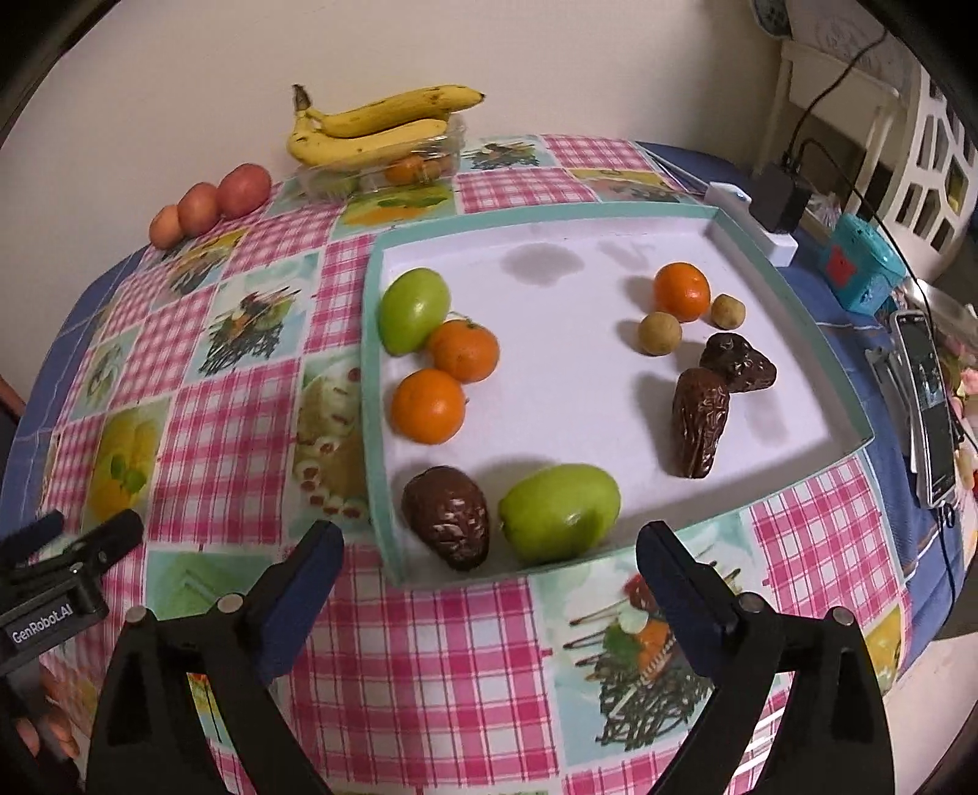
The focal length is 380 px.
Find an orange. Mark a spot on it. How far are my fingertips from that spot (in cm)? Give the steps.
Where the fingertips would meet: pixel (490, 523), depth ≈ 12.9 cm
Orange: pixel (429, 399), depth ≈ 16.6 cm
Forward = object depth - fingertip depth = 16.6 - 12.9 = 3.7 cm
Right of the fingertips ≈ -2.7 cm
Down from the fingertips ≈ -4.6 cm
Straight-line distance = √(forward² + right² + down²) = √(3.7² + (-2.7)² + (-4.6)²) = 6.5 cm
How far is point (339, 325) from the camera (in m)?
0.24
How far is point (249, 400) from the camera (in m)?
0.21
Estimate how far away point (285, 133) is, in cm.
35.1
